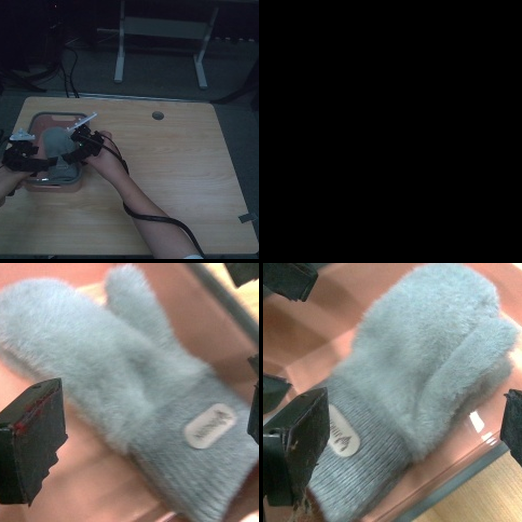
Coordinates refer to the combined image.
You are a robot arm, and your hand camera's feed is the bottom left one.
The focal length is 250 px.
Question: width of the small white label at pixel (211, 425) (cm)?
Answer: 1.6 centimeters

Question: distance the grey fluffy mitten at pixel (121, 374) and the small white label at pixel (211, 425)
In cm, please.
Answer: 6.0 centimeters

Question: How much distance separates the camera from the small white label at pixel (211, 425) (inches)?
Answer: 5.6 inches

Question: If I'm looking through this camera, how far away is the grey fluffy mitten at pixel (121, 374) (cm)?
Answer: 14.8 centimeters

